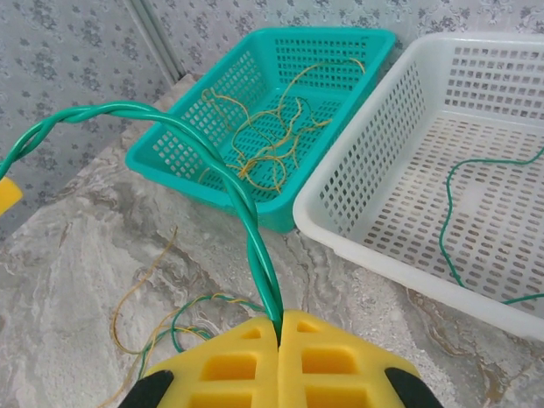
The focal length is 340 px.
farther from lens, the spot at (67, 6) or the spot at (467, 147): the spot at (67, 6)
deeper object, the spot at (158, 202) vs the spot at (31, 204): the spot at (31, 204)
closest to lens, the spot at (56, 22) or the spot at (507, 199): the spot at (507, 199)
